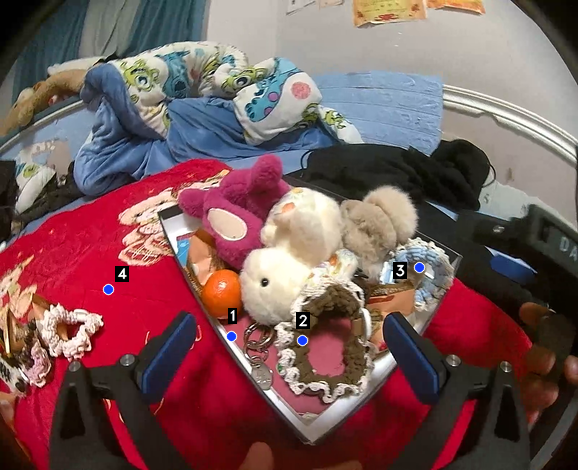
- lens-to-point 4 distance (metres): 0.192
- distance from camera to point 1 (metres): 0.156
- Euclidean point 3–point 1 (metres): 0.168
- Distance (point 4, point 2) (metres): 0.232
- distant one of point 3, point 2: point 3
